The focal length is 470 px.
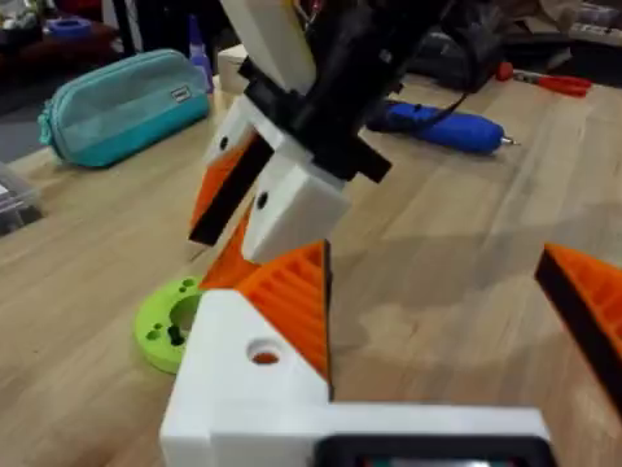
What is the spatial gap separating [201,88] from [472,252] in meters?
0.466

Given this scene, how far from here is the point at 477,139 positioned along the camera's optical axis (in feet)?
1.946

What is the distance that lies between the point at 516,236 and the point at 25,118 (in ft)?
5.197

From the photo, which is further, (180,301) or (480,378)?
(180,301)

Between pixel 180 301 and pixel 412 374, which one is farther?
pixel 180 301

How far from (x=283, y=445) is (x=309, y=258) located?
3.03 inches

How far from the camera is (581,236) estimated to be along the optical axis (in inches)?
18.79

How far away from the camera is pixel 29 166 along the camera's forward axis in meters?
0.586

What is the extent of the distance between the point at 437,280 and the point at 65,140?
44.0 centimetres

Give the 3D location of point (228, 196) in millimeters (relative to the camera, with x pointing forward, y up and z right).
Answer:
(321, 25, -55)

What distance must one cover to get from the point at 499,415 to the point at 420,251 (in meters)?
0.379

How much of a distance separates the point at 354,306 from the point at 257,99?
203 millimetres

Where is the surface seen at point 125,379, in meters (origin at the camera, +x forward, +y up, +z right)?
(0.341, -0.105, -0.133)

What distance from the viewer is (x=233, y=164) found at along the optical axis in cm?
30.8

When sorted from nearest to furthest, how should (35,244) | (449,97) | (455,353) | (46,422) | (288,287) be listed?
(288,287)
(46,422)
(455,353)
(35,244)
(449,97)

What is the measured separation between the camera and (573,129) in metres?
0.688

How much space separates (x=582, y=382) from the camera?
339mm

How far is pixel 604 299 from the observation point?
13.9cm

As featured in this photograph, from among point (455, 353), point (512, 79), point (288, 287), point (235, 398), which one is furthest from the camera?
point (512, 79)

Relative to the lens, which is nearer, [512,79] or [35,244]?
[35,244]

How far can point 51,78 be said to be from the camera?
1668 millimetres

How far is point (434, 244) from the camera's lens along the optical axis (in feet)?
1.531

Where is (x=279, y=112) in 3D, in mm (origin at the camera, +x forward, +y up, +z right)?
(244, 62, -16)
